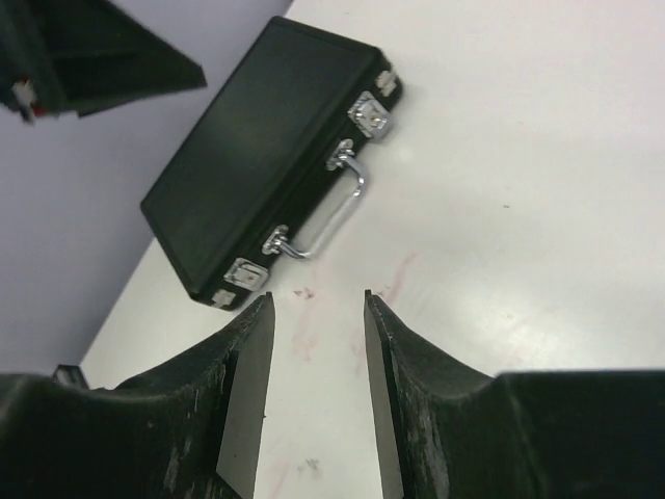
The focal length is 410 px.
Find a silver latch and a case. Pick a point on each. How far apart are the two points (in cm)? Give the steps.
Silver latch: pixel (370, 116), depth ≈ 38.6 cm
Case: pixel (310, 94), depth ≈ 39.7 cm
Gap across the image ≈ 6.3 cm
Depth gap = 39.7 - 38.6 = 1.1 cm
Total distance = √(gap across the image² + depth gap²) = √(6.3² + 1.1²) = 6.4 cm
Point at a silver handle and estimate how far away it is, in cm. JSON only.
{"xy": [277, 243], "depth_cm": 40.2}
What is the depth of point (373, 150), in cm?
41.1
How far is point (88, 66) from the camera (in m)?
0.194
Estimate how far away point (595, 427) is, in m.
0.031
